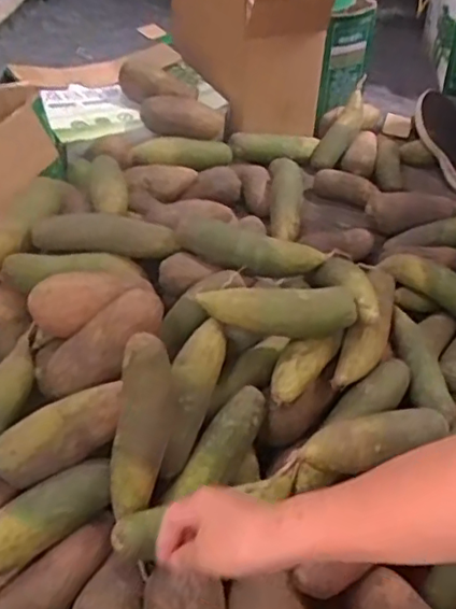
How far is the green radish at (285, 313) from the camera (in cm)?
76.8
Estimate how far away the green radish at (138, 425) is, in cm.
66.5
